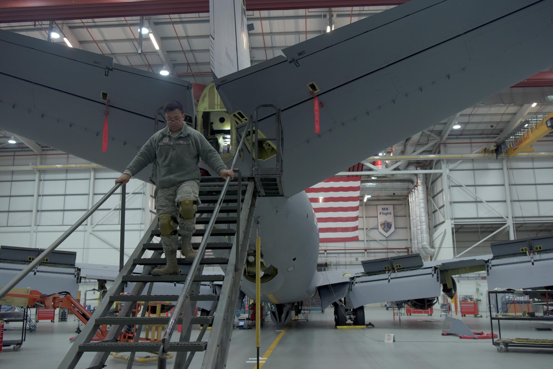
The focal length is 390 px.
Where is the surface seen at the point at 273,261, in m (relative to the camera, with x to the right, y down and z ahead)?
(-0.05, 1.45, 7.29)

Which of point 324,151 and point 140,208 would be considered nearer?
point 324,151

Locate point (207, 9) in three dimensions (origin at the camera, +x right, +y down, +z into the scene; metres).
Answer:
(-2.52, -6.37, 14.03)

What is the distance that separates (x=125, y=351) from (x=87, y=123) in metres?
2.97

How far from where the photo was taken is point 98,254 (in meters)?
26.9

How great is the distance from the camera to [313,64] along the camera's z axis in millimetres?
3984

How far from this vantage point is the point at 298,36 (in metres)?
19.1

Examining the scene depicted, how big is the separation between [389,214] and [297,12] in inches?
929

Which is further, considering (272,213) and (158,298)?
(272,213)

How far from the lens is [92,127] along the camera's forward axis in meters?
4.77

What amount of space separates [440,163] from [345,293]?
19652 millimetres

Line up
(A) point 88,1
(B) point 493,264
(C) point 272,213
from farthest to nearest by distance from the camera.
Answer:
(A) point 88,1 → (B) point 493,264 → (C) point 272,213

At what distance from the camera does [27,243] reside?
90.5 feet

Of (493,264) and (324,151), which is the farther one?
(493,264)

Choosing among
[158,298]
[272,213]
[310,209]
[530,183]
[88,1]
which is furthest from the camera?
[530,183]

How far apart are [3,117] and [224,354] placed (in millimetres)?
3796

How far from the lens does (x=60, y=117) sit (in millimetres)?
4645

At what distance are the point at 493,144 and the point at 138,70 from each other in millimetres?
29171

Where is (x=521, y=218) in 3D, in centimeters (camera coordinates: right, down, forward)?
(1679, 235, 2653)

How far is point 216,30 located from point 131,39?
53.9 ft

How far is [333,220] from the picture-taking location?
1933 cm

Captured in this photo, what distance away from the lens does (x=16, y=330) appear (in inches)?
553

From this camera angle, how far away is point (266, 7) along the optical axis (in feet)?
45.3
